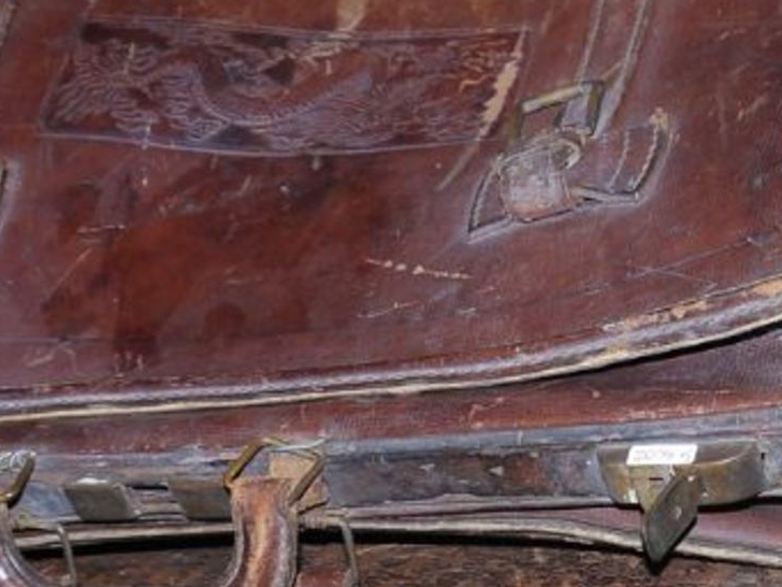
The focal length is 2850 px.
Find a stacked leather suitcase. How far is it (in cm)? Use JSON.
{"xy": [371, 362], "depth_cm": 88.0}
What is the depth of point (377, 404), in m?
0.88
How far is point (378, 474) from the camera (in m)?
0.88
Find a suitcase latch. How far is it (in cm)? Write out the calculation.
Position in the image: (680, 482)
Opposite edges: (608, 495), (765, 466)
Apparent span = sqrt((765 - 608)^2 + (495 - 466)^2) = 160 px
Real span ≈ 4.7 cm
Distance from the camera = focal length * real span / apparent span = 2850 * 4.7 / 160 = 83.7 cm
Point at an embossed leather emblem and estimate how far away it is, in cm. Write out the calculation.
Position in the image: (280, 88)
Opposite edges: (49, 92), (511, 84)
Apparent span = sqrt((511 - 49)^2 + (92 - 84)^2) = 462 px
Real span ≈ 15.8 cm
Distance from the camera = focal length * real span / apparent span = 2850 * 15.8 / 462 = 97.5 cm
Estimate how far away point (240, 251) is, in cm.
93.3
